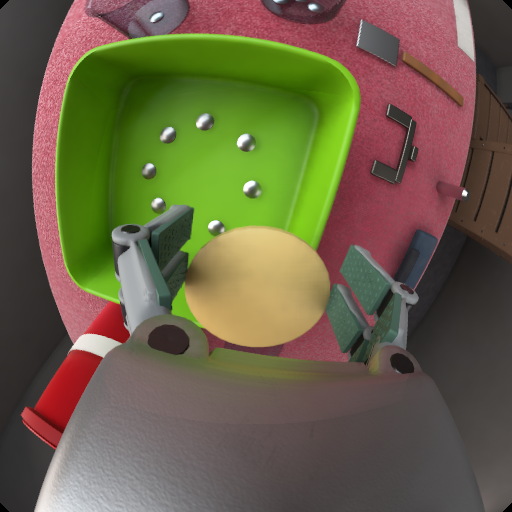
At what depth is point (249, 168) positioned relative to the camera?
243mm

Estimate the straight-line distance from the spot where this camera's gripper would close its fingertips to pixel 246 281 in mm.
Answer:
16

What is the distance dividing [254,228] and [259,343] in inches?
3.65

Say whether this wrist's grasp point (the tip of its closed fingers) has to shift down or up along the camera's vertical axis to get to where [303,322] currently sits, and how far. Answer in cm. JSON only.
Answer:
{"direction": "down", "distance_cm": 4.2}

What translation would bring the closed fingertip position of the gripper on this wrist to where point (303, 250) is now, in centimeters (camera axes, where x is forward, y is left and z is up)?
(-0.6, -2.1, 1.0)

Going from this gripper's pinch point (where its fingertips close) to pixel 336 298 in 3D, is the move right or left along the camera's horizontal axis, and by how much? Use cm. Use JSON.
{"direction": "right", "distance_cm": 4.6}

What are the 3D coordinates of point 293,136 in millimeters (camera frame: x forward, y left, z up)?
(225, -44, 142)

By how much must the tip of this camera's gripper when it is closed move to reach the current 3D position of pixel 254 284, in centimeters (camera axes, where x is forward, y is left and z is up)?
(0.5, 0.7, -1.1)

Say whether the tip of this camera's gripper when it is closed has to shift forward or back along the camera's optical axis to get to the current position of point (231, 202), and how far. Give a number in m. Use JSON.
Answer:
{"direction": "forward", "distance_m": 0.134}

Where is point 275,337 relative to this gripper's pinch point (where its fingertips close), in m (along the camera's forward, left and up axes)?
(0.026, -0.008, -0.056)

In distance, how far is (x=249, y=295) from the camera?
13.8cm

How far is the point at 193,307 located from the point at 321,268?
9.1cm

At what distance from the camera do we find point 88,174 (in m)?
0.195

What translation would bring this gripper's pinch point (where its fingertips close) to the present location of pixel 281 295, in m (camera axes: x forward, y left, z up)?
(0.008, -0.010, -0.019)

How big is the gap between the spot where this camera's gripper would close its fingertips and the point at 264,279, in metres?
0.009

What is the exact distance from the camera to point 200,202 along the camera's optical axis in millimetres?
263

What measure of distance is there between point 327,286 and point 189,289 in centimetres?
9.1

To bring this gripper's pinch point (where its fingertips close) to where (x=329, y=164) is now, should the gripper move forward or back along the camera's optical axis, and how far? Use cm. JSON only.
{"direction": "forward", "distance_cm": 3.2}

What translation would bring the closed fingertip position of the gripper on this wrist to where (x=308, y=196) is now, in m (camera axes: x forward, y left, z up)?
(0.081, -0.047, 0.068)

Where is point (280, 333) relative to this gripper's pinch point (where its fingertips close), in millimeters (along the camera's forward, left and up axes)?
(24, -12, -52)
